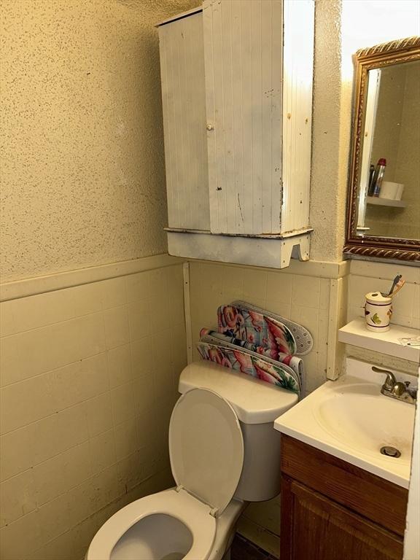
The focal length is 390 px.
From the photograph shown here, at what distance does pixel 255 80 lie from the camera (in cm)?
110

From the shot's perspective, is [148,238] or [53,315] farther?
[148,238]

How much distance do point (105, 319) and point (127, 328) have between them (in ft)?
0.38

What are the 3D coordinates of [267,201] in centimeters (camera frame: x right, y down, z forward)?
(17, -23, 115)

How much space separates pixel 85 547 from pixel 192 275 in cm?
113

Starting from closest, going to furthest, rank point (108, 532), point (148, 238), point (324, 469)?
1. point (324, 469)
2. point (108, 532)
3. point (148, 238)

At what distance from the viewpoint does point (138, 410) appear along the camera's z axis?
63.3 inches

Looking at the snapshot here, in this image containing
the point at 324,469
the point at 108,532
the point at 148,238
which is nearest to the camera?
the point at 324,469

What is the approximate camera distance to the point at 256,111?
112 centimetres

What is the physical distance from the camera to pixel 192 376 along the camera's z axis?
1.47m

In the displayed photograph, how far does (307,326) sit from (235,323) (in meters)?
0.29

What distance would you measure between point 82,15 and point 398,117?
3.35 ft

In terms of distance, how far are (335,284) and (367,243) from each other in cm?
16

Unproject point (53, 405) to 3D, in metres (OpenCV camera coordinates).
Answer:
(-0.53, 0.43, 1.33)

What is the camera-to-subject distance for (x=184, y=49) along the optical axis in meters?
1.24

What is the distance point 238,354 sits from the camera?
146cm

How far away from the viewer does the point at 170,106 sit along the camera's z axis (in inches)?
52.2

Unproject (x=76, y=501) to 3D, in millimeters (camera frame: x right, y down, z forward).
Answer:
(-488, 812, 1433)

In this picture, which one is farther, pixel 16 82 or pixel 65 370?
pixel 65 370

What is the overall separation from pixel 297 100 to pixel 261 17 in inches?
9.1

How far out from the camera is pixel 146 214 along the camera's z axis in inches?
60.4

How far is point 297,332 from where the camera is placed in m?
1.38

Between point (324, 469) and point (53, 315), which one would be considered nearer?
point (324, 469)
